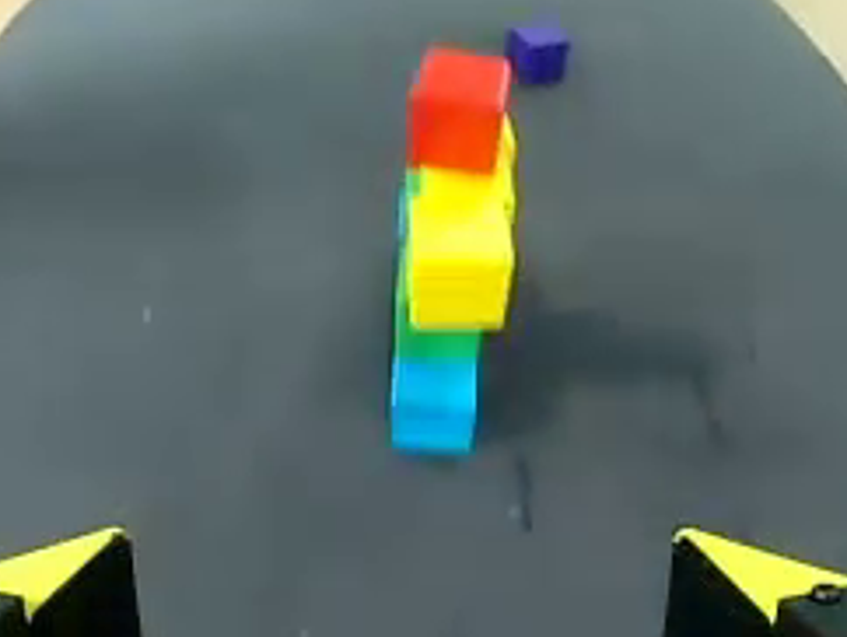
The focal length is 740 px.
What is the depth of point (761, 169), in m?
0.410
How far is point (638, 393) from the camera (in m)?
0.294
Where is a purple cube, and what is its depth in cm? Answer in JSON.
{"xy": [533, 47], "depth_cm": 44.1}
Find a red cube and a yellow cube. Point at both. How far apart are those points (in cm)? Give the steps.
Red cube: at (456, 106), depth ≈ 22.8 cm
Yellow cube: at (456, 239), depth ≈ 22.3 cm
Offset in the image plane ≈ 4.2 cm
Depth offset = 22.8 − 22.3 = 0.5 cm
Distance = √(offset in the image plane² + depth offset²) = √(4.2² + 0.5²) = 4.2 cm
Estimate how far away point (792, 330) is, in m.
0.321
